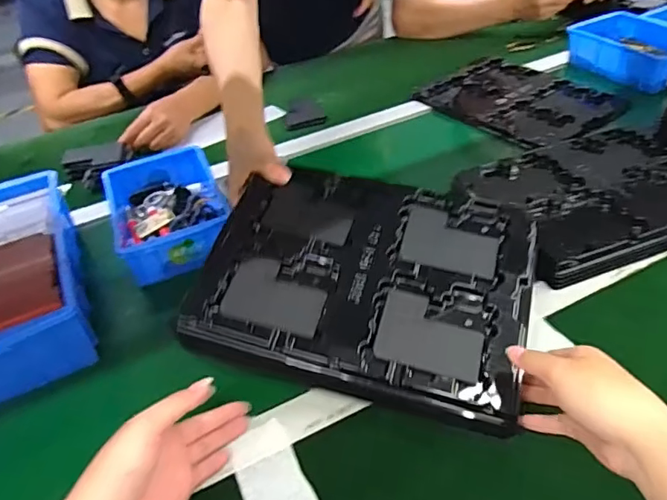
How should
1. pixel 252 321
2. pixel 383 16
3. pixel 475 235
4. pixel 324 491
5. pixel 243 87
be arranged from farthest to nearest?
1. pixel 383 16
2. pixel 243 87
3. pixel 475 235
4. pixel 252 321
5. pixel 324 491

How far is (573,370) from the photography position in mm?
353

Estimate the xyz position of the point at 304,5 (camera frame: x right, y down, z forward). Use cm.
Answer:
(-5.8, -49.7, 107.2)

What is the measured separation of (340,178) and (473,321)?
20.6 centimetres

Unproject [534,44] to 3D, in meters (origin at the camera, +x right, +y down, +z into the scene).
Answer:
(0.400, -0.410, 1.051)

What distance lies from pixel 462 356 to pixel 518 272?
0.097 m

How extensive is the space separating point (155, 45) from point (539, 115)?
2.545 feet

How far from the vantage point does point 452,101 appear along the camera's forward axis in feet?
2.948

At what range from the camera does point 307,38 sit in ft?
3.685

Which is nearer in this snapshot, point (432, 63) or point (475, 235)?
point (475, 235)

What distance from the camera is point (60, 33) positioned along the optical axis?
3.417 feet

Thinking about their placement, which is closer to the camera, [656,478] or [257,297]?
[656,478]

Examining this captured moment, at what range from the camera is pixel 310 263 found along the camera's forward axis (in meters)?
0.494

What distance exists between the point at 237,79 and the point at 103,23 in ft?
1.941

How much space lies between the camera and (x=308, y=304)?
1.543 feet

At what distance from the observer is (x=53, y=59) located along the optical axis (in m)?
1.034

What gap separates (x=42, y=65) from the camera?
39.87 inches

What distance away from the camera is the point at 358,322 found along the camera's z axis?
17.84 inches

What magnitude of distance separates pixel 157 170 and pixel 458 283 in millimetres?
476

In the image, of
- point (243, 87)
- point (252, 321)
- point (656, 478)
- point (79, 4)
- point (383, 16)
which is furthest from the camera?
point (383, 16)

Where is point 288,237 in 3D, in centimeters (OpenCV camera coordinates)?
(-4.3, -1.2, 50.8)

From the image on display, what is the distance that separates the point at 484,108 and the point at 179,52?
57.1cm

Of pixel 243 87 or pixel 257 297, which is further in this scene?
pixel 243 87
